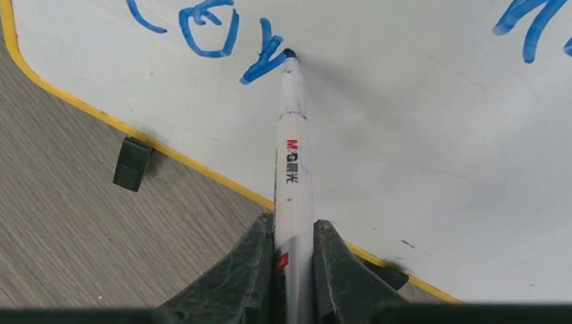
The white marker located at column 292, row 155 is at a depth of 13 cm.
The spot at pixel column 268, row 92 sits 18 cm from the camera.
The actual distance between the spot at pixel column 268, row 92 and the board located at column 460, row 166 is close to 8 cm.
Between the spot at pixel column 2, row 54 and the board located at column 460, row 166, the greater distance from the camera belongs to the spot at pixel column 2, row 54.
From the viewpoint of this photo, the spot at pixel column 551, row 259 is 20 cm away.
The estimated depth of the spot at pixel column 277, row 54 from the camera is 17 cm.
